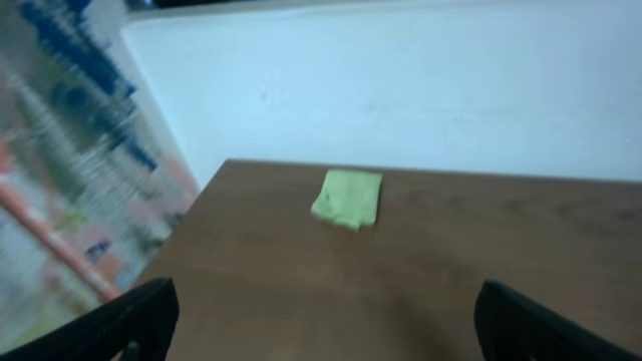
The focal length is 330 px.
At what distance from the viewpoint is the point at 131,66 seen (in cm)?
83.5

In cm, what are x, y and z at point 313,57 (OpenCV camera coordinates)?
(-2.2, -27.1, 71.3)

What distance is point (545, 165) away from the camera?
2.335 feet

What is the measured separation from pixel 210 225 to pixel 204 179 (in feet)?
1.143

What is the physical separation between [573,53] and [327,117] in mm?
493

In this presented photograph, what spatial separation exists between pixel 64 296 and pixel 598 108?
120.2 cm

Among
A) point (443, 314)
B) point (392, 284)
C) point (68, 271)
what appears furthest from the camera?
point (68, 271)

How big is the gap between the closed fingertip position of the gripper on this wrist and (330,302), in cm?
49.6

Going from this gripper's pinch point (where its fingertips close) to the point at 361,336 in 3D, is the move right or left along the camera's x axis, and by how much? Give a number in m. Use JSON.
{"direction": "right", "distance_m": 0.061}

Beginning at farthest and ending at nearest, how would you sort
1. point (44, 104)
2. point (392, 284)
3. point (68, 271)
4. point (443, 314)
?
point (68, 271) → point (44, 104) → point (392, 284) → point (443, 314)

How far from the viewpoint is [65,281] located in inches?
29.45

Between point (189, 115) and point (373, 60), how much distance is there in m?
0.537

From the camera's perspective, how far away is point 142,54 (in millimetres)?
827

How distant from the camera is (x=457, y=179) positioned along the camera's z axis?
74.5 cm

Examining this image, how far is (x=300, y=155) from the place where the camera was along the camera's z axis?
894 mm

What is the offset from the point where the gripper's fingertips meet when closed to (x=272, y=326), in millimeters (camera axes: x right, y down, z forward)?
(-84, 208, 446)

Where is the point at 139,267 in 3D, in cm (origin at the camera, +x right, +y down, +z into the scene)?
(-52.0, 24.4, 91.7)

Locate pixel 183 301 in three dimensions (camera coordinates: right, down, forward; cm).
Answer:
(-26.1, 22.3, 60.2)

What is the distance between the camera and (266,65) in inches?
29.73

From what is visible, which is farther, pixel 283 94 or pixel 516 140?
pixel 283 94

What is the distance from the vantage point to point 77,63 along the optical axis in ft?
2.372

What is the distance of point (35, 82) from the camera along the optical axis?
25.83 inches

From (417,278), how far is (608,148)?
0.480m

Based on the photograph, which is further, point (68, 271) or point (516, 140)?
point (68, 271)

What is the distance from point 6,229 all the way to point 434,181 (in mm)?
894

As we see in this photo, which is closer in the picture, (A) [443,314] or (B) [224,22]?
(A) [443,314]

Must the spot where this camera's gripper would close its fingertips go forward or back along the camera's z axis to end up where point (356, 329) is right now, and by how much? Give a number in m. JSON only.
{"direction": "forward", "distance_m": 0.423}
